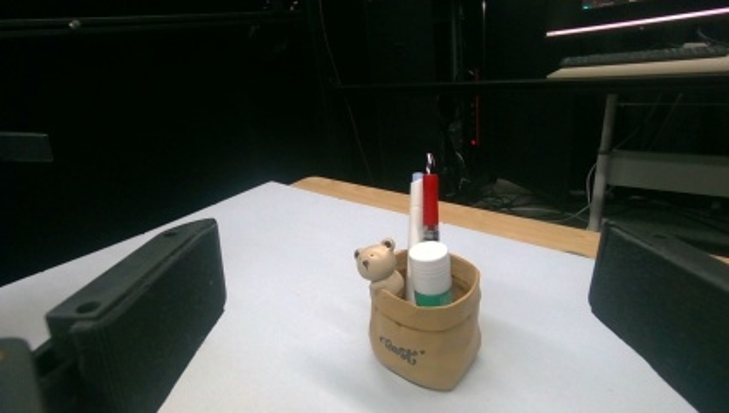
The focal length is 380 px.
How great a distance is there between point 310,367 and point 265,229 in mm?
293

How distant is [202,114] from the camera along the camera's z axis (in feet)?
4.128

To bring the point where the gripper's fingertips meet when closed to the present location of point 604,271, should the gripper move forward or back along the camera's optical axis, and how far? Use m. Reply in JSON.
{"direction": "back", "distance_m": 0.031}

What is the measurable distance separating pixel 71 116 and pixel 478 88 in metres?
1.170

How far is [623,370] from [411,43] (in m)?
1.495

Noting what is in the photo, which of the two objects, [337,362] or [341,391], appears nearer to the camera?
[341,391]

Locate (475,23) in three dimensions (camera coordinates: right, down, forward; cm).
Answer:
(58.9, -98.1, 199.3)

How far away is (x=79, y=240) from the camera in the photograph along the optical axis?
1.040m

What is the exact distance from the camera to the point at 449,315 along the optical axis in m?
0.239

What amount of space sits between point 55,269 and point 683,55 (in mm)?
1628

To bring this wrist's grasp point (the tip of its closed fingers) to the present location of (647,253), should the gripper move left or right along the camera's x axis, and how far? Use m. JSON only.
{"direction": "right", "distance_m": 0.046}

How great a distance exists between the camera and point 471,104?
2122 mm

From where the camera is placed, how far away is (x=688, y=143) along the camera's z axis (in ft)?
5.364

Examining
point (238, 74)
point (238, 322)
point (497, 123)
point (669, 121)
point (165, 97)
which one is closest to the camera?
point (238, 322)

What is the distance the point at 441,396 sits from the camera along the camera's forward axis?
26.2 cm

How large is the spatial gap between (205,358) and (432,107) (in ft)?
4.949

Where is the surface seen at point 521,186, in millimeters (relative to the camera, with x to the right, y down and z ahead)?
(861, -108, 2054)

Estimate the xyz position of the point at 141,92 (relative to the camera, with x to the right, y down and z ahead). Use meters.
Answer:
(-0.671, -0.343, 1.113)

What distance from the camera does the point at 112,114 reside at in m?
1.066

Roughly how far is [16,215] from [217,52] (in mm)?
745

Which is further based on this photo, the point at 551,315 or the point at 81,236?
the point at 81,236

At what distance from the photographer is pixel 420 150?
171.6 centimetres

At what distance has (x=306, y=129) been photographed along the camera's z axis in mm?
1593

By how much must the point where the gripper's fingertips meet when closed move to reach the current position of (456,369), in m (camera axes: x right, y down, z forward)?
(0.054, 0.107, 0.146)

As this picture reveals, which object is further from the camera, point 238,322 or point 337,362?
point 238,322

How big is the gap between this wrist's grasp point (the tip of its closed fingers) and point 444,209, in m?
0.488

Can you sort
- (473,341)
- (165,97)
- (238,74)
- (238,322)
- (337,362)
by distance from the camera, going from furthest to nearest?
1. (238,74)
2. (165,97)
3. (238,322)
4. (337,362)
5. (473,341)
